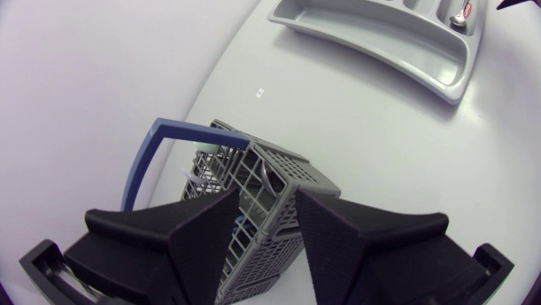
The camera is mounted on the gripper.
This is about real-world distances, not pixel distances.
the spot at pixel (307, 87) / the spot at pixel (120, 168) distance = 67.9 centimeters.
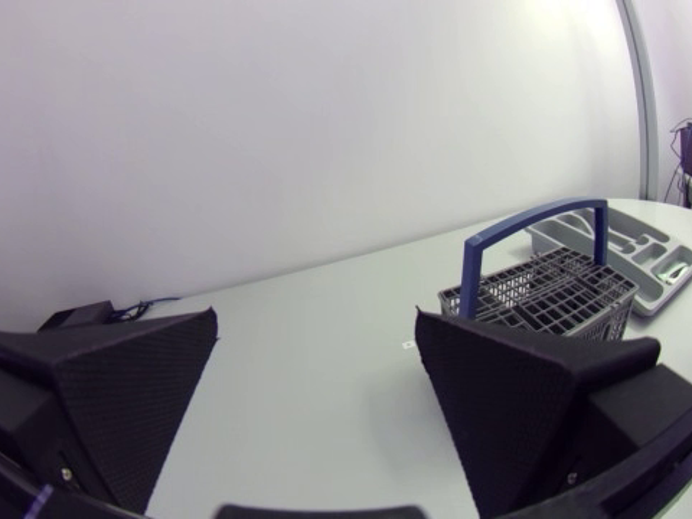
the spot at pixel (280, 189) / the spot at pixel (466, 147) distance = 49.3 centimeters.
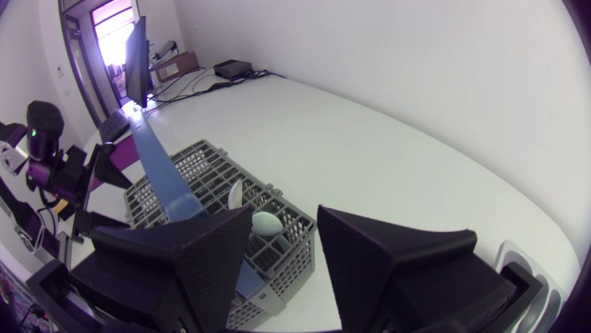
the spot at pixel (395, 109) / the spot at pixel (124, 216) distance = 69.6 centimeters.
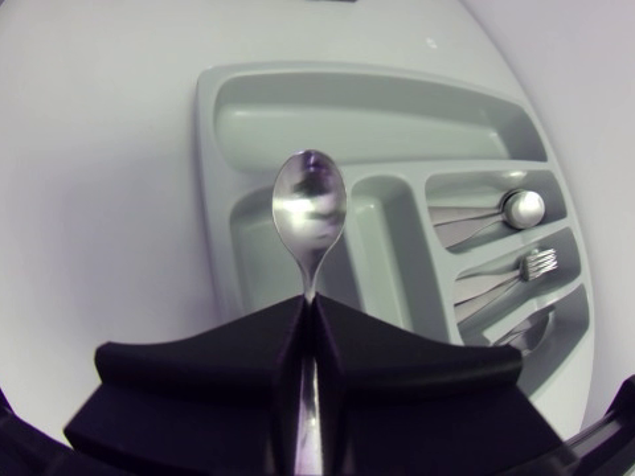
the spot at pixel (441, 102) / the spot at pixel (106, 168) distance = 27.7 centimeters.
